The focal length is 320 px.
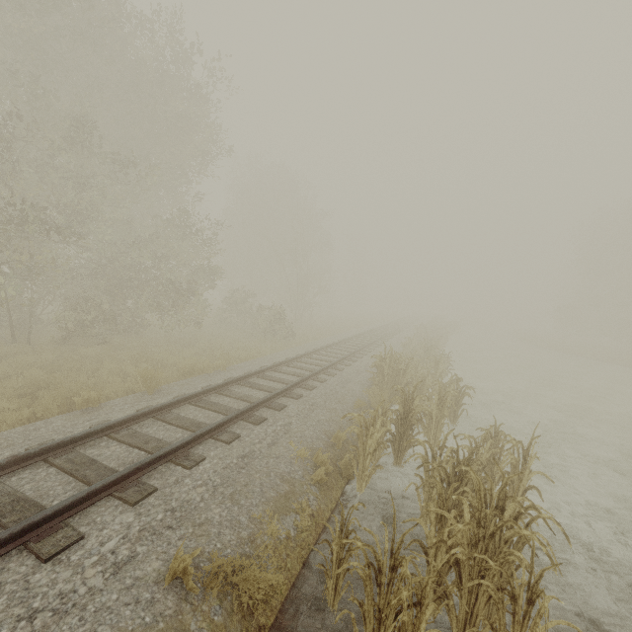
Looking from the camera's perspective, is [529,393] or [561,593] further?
[529,393]

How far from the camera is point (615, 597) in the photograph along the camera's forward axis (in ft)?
15.1

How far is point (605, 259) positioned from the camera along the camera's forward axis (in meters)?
34.5

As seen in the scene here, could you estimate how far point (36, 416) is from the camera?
7473mm

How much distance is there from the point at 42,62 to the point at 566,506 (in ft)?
71.1

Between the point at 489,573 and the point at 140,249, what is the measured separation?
1521 cm

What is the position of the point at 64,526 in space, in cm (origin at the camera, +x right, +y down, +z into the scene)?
(-294, 246, 369)

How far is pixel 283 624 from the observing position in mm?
3650

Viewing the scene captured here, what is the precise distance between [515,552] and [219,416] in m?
5.84

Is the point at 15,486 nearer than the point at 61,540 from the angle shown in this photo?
No

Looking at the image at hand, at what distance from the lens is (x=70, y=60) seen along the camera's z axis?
12.3 metres

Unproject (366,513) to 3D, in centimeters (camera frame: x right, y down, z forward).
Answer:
(92, 356, 571)

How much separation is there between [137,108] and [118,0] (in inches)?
142

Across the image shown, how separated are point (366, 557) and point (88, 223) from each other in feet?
47.4

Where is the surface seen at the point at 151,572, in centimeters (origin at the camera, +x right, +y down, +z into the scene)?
(-181, 281, 347)

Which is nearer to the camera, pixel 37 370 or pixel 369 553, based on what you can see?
pixel 369 553

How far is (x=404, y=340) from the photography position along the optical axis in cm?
2462

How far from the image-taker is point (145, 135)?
16016 millimetres

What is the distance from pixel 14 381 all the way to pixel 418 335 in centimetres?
2233

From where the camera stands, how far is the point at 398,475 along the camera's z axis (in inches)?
277

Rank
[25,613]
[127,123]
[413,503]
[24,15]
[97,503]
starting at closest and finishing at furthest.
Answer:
[25,613] < [97,503] < [413,503] < [24,15] < [127,123]

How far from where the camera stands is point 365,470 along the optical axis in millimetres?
6004

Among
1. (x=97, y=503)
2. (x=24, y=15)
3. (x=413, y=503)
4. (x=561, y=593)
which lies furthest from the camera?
(x=24, y=15)
